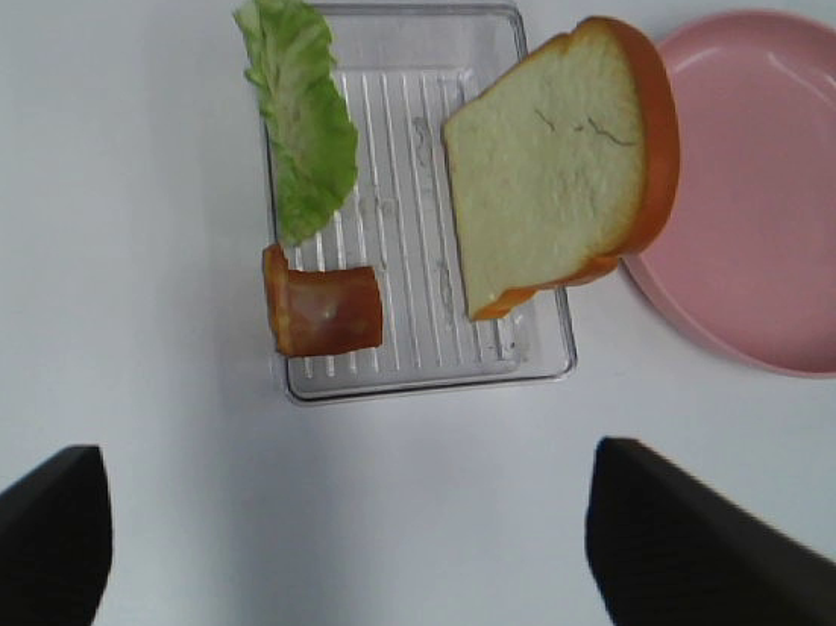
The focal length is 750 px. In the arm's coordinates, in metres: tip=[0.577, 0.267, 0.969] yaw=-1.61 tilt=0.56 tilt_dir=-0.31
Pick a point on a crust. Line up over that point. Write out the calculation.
Crust: pixel (662, 144)
Spot straight below the gripper: (252, 451)
Offset right in the picture ≈ 0.134 m
Offset up in the picture ≈ 0.112 m
Picture right, in the arm's axes = (cos(yaw), sin(yaw)) = (cos(-1.61), sin(-1.61)) = (-0.039, -0.999)
Picture up, in the arm's axes = (-sin(yaw), cos(yaw)) = (0.999, -0.039)
Move = offset right × picture right + offset up × picture up = 0.134 × (-0.039, -0.999) + 0.112 × (0.999, -0.039) = (0.107, -0.138) m
New position = tip + move = (0.577, 0.267) + (0.107, -0.138) = (0.684, 0.129) m
Length of the move = √(0.107² + (-0.138)²) = 0.175 m
Already lined up (within 0.02 m)? 0.175 ≥ 0.02, so no
